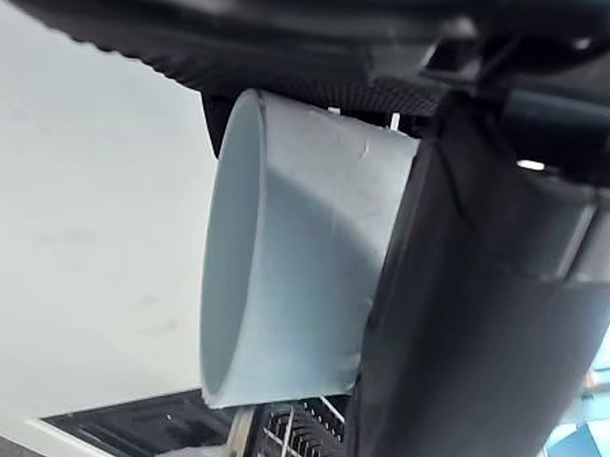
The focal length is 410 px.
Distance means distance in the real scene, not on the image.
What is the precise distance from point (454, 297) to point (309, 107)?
0.059 metres

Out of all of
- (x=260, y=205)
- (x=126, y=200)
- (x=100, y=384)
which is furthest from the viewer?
(x=100, y=384)

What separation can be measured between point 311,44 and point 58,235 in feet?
1.244

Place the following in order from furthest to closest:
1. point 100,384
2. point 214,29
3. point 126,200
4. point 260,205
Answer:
point 100,384 > point 126,200 > point 260,205 > point 214,29

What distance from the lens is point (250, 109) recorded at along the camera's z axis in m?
0.107

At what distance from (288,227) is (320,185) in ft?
0.038

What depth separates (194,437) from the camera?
0.640 meters

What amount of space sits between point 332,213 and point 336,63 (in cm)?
3.9

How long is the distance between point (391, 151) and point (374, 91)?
15mm

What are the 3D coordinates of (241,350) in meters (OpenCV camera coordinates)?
(-0.013, 0.025, 0.088)

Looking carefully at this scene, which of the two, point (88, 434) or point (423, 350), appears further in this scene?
point (88, 434)

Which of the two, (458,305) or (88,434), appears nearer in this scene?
(458,305)

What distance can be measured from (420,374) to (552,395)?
21 millimetres

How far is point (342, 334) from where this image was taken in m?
0.091

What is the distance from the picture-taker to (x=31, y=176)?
32.9 centimetres

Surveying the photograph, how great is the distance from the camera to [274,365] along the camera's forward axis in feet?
0.294

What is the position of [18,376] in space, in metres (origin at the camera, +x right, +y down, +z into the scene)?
(-0.356, 0.186, 0.586)

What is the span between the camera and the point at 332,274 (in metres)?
0.089

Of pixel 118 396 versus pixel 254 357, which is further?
pixel 118 396

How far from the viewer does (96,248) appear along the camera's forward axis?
1.236 ft

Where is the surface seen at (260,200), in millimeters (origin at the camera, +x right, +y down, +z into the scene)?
(-9, -6, 85)

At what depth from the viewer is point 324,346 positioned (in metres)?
0.091

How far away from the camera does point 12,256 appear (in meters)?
0.406
